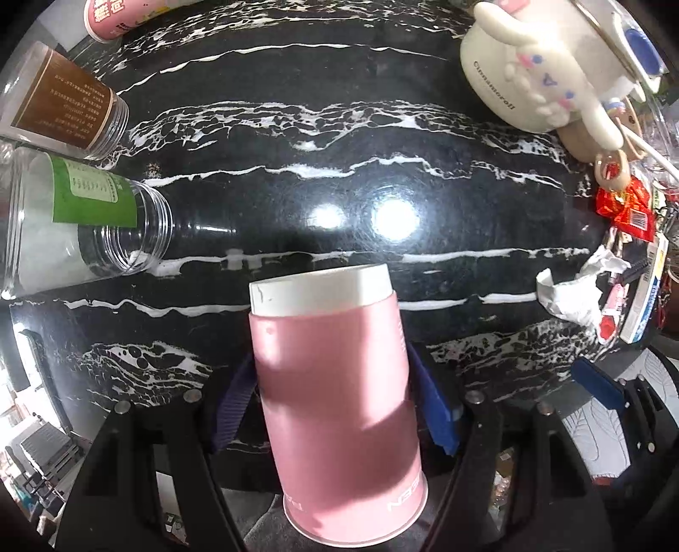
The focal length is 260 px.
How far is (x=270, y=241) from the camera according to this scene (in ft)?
0.495

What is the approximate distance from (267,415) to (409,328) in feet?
0.340

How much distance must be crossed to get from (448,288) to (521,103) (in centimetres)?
13.3

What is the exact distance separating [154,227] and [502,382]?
0.277m

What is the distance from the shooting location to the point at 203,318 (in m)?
0.154

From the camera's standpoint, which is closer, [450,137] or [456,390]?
[456,390]

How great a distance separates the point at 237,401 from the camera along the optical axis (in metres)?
0.083

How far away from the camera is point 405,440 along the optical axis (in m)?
0.091

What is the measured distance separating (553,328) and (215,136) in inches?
12.16

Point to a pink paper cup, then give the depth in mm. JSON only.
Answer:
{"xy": [335, 399], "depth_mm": 81}

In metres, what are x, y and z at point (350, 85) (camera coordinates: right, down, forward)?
(0.010, -0.125, 0.142)

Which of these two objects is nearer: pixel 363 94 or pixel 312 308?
pixel 312 308

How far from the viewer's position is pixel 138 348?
15.3 cm

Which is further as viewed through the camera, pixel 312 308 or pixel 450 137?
pixel 450 137

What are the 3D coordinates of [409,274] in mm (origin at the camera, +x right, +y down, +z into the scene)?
(46, 1, 157)

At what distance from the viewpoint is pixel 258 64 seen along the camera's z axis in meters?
0.136

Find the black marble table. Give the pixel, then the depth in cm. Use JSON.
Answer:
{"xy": [340, 178], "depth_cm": 14.9}

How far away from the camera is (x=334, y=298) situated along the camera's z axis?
0.284 feet

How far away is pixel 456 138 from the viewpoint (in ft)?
0.488
